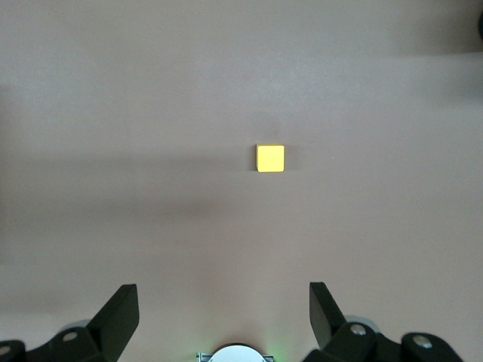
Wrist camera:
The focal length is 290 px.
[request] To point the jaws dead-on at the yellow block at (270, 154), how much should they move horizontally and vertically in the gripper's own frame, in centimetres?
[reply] 6.6 cm right, 6.5 cm up
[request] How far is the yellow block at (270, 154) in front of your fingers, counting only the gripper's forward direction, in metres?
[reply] 0.398 m
